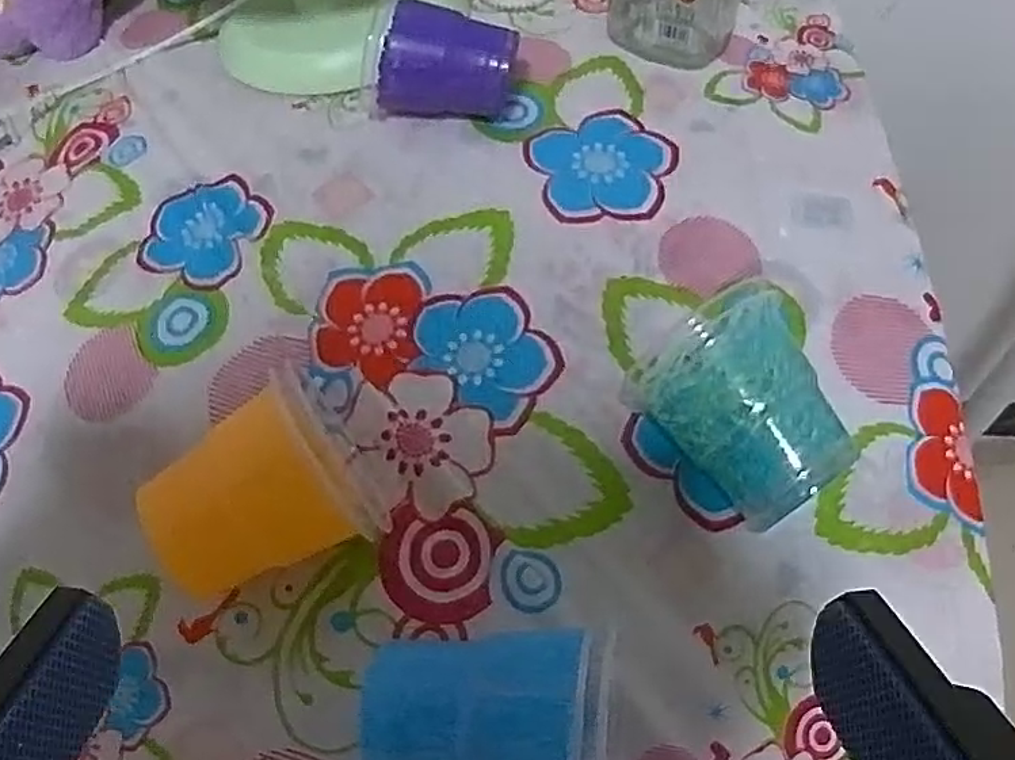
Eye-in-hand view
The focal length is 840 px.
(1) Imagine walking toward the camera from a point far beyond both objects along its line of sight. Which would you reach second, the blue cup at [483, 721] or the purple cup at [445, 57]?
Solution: the blue cup
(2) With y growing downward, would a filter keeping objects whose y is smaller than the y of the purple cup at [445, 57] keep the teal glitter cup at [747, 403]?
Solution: no
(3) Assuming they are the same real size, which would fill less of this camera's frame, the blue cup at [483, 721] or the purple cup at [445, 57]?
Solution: the purple cup
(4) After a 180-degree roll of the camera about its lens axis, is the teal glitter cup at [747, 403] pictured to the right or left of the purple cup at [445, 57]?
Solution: left
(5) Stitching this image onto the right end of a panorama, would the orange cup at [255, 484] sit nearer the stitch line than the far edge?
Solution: yes
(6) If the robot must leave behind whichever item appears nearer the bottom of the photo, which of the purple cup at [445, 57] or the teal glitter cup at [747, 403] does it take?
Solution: the purple cup
